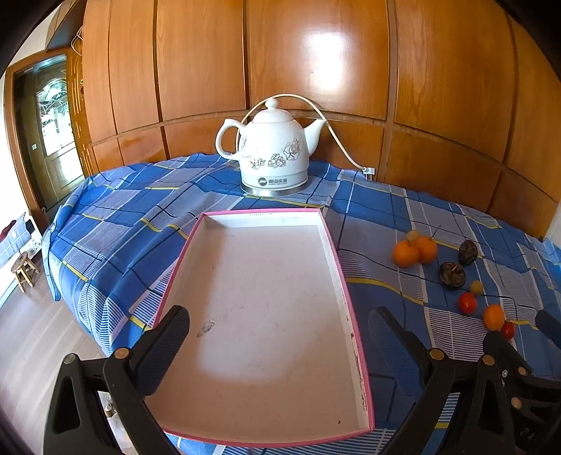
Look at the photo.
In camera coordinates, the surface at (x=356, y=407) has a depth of 134 millimeters.
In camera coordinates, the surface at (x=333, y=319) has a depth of 208 millimeters.
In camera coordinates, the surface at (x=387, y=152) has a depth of 471 millimeters.
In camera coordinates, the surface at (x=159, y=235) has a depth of 302 millimeters.
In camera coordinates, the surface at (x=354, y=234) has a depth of 321 millimeters.
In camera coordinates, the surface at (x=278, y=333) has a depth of 199 millimeters.
